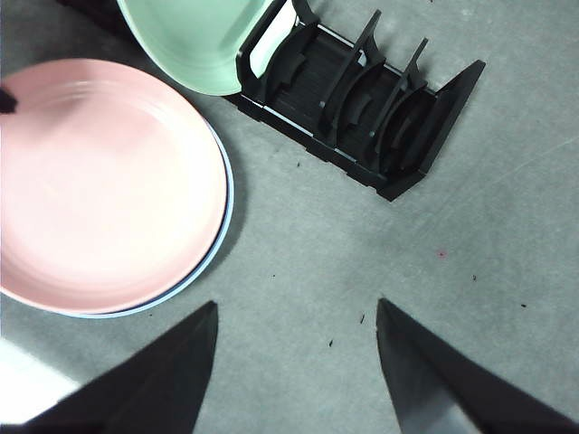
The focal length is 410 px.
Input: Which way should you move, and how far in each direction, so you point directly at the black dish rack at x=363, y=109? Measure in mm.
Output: Approximately 63 millimeters right and 25 millimeters up.
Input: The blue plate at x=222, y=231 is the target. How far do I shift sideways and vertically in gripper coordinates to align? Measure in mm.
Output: It's 62 millimeters left and 62 millimeters down.
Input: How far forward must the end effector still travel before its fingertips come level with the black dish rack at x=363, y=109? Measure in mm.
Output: The black dish rack at x=363, y=109 is 296 millimeters ahead.
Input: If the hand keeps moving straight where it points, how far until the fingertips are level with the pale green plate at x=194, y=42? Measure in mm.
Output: That'd be 264 millimeters.
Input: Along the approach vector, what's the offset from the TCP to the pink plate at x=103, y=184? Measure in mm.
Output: It's 234 millimeters.
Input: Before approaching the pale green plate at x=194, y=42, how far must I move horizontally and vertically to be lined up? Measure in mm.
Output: 84 millimeters left and 84 millimeters up, roughly.
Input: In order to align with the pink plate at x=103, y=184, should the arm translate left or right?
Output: Pretty sure it's left.
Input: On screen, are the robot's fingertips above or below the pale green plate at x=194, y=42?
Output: In the photo, the robot's fingertips are below the pale green plate at x=194, y=42.
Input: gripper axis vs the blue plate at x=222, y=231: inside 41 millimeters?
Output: No.
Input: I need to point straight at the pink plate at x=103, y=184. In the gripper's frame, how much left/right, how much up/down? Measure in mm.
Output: Go 166 millimeters left and 30 millimeters down.
